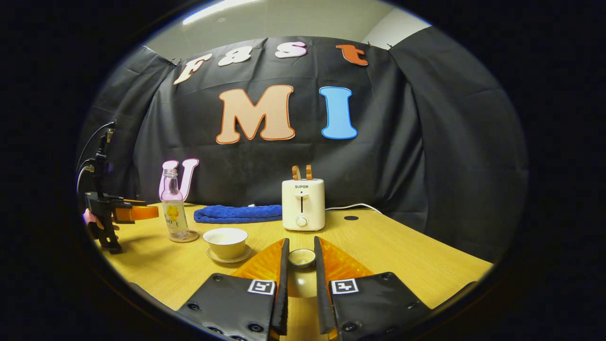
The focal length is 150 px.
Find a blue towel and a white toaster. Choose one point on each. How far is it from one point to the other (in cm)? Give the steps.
Blue towel: pixel (218, 213), depth ≈ 48.0 cm
White toaster: pixel (304, 213), depth ≈ 41.9 cm
Difference in the image plane ≈ 32.0 cm
Depth difference = 48.0 - 41.9 = 6.1 cm
Distance = sqrt(difference in the image plane^2 + depth difference^2) = sqrt(32.0^2 + 6.1^2) = 32.6 cm
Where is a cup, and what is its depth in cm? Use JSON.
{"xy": [226, 239], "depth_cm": 24.7}
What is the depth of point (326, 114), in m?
0.668
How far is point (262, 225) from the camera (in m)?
0.489
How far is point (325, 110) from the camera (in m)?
0.669
